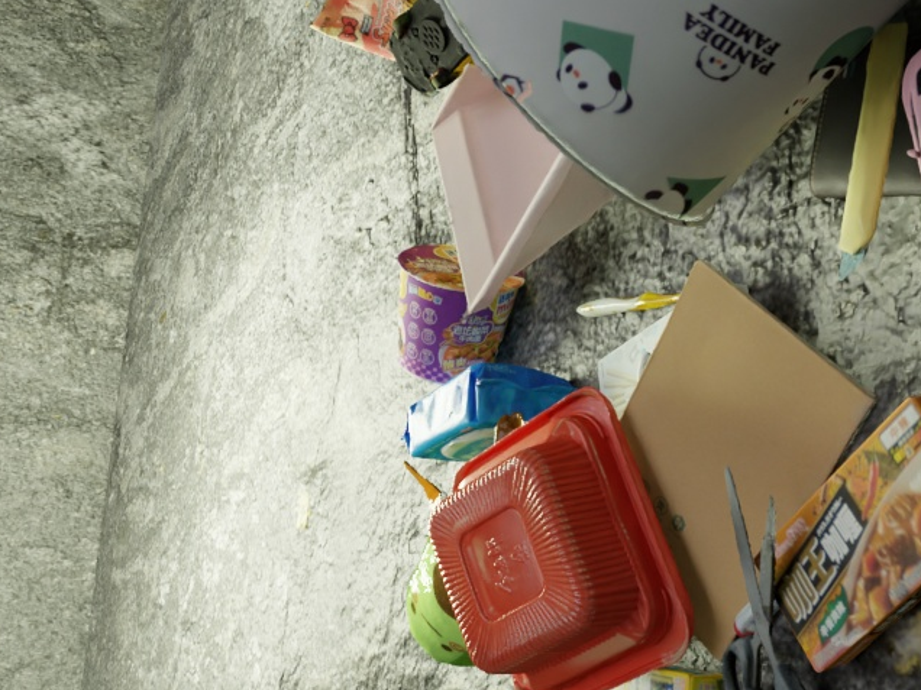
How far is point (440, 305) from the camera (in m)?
1.104
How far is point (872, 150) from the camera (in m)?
0.734
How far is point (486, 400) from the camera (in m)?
1.037
